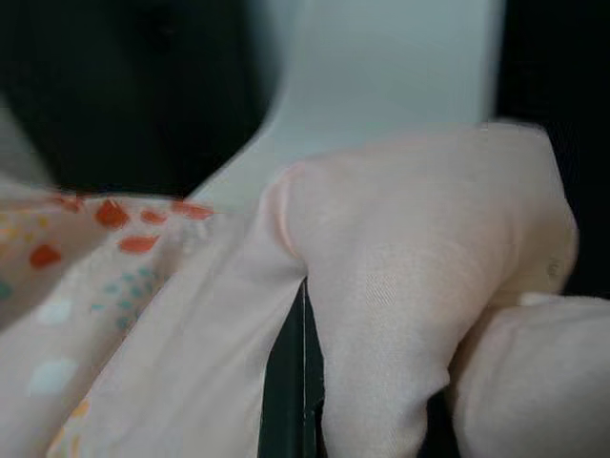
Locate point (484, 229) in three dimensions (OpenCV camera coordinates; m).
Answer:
(0.034, 0.001, 0.073)

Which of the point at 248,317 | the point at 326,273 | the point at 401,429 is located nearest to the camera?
the point at 401,429

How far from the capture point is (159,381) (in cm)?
11.5

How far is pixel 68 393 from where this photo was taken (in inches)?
5.00

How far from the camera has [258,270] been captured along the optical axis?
125 mm

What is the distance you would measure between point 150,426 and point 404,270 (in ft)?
0.273

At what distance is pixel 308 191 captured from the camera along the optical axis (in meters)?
0.117

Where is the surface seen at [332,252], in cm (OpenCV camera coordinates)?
(0.6, 0.6, 8.5)

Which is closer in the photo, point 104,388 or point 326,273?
point 326,273

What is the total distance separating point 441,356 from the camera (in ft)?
0.206

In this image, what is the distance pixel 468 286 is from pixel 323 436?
0.035 meters

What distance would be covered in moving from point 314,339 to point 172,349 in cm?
6.8

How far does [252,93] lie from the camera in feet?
2.938

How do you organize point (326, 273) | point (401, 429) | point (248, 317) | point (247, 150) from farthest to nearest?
1. point (247, 150)
2. point (248, 317)
3. point (326, 273)
4. point (401, 429)

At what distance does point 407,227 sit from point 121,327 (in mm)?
120

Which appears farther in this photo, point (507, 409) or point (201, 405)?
point (201, 405)

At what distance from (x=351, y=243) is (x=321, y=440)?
0.036 metres

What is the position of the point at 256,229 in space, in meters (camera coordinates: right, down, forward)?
(-0.016, 0.002, 0.128)

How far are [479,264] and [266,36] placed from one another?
917mm

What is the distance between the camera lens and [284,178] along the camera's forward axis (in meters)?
0.131

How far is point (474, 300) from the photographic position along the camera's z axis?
0.216 feet

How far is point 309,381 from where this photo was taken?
0.226ft
